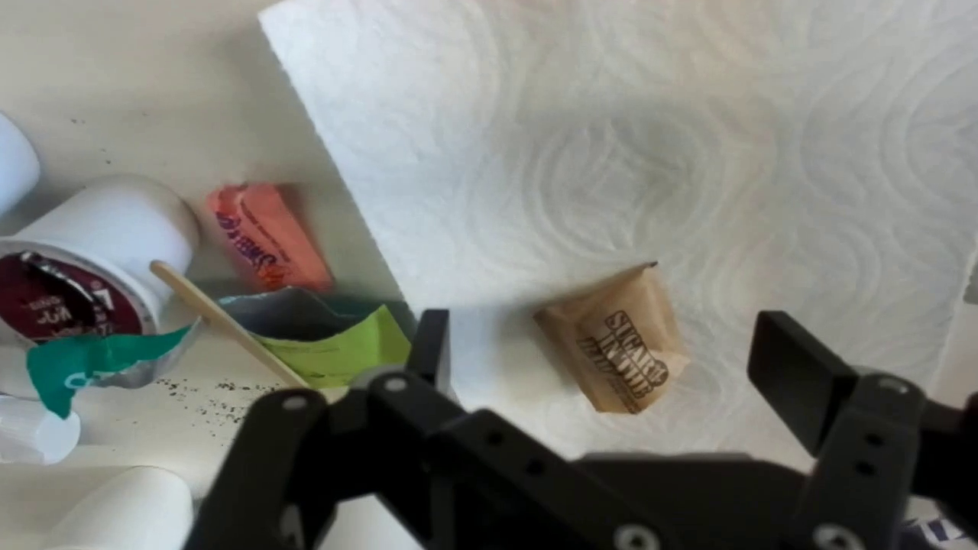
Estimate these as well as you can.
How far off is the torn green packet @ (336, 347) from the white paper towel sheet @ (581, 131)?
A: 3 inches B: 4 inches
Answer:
B: 4 inches
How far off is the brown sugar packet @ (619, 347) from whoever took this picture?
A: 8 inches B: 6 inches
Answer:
A: 8 inches
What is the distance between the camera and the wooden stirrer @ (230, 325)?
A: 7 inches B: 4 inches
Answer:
A: 7 inches
